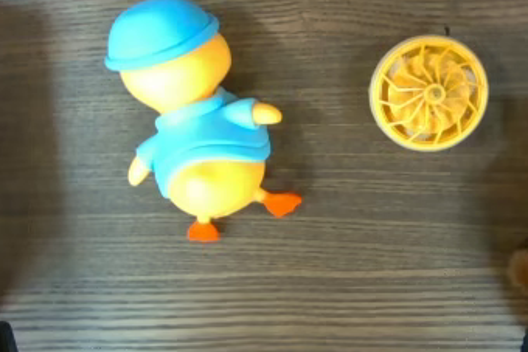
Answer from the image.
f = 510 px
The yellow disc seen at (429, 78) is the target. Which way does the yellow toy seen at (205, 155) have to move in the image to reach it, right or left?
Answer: right
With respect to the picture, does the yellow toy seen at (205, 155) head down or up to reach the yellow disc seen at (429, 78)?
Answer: up
